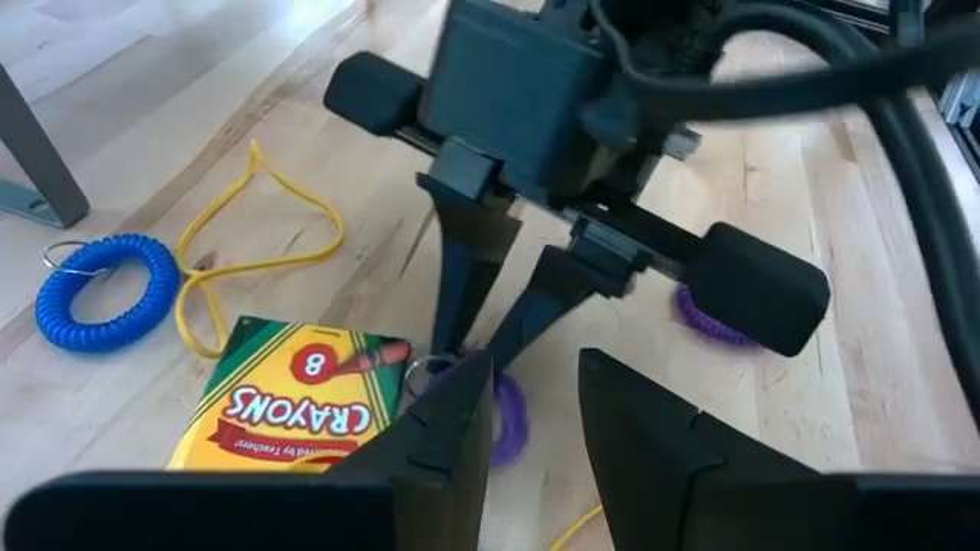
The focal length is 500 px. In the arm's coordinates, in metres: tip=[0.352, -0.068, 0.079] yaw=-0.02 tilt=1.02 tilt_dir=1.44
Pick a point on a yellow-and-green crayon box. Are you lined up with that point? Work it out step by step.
Yellow-and-green crayon box: pixel (303, 384)
Spot straight below the gripper: (479, 488)
Error right in the image: about -0.069 m
Error up in the image: about 0.031 m
Image right, in the arm's axes = (cos(yaw), sin(yaw)) = (cos(-0.02), sin(-0.02)) = (1.000, -0.020)
Image up, in the arm's axes = (-sin(yaw), cos(yaw)) = (0.020, 1.000)
Move = error right * image right + error up * image up = -0.069 * (1.000, -0.020) + 0.031 * (0.020, 1.000) = (-0.068, 0.032) m
New position = tip + move = (0.352, -0.068) + (-0.068, 0.032) = (0.284, -0.036) m
Length of the move = sqrt((-0.068)^2 + 0.032^2) = 0.075 m
Lined up (within 0.02 m)? 0.075 >= 0.02, so no
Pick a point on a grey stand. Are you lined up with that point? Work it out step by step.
Grey stand: pixel (52, 205)
Spot straight below the gripper: (479, 488)
Error right in the image: about -0.191 m
Error up in the image: about 0.104 m
Image right, in the arm's axes = (cos(yaw), sin(yaw)) = (cos(-0.02), sin(-0.02)) = (1.000, -0.020)
Image up, in the arm's axes = (-sin(yaw), cos(yaw)) = (0.020, 1.000)
Move = error right * image right + error up * image up = -0.191 * (1.000, -0.020) + 0.104 * (0.020, 1.000) = (-0.189, 0.108) m
New position = tip + move = (0.352, -0.068) + (-0.189, 0.108) = (0.163, 0.040) m
Length of the move = sqrt((-0.189)^2 + 0.108^2) = 0.218 m
Lined up (within 0.02 m)? 0.218 >= 0.02, so no
